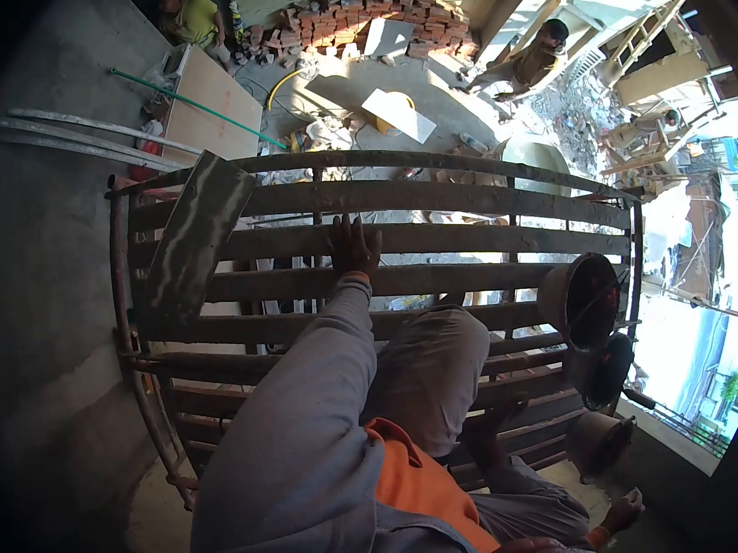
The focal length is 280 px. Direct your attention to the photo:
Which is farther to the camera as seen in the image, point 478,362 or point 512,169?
point 512,169

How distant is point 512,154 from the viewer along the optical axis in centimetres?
186.8

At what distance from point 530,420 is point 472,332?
592 mm

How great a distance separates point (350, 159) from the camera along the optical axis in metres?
0.602

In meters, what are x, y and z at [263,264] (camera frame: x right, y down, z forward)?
(-0.748, -0.087, 1.908)

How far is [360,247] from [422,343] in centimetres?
25.1

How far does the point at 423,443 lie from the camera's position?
384 mm

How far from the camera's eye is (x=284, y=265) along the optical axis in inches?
80.96

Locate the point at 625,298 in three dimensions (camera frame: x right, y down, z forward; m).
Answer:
(0.914, 0.074, 0.703)

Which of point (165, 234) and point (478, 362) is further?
point (165, 234)

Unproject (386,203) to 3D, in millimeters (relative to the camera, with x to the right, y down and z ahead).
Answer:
(38, -160, 611)

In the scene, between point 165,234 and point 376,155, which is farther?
point 376,155

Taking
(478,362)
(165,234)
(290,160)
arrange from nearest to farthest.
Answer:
(478,362)
(165,234)
(290,160)

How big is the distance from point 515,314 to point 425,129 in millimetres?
1792

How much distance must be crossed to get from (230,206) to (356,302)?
1.194 feet

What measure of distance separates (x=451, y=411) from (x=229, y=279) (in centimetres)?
53.1

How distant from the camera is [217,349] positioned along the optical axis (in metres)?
1.814

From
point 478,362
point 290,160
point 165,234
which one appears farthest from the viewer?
point 290,160

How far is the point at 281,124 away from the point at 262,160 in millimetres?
2044

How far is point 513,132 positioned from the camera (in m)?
2.368

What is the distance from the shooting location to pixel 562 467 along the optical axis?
0.910 m

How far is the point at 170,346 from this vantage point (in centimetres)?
118.0

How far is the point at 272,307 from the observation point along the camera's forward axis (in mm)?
2009
